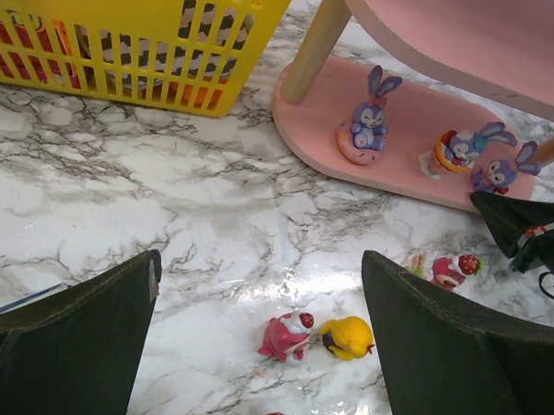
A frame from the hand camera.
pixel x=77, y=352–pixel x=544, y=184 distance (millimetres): 679
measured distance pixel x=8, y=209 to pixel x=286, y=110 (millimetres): 293
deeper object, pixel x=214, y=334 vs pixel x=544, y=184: pixel x=544, y=184
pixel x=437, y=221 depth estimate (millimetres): 464
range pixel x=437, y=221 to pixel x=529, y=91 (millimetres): 208
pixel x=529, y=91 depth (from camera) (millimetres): 290
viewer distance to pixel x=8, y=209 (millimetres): 313
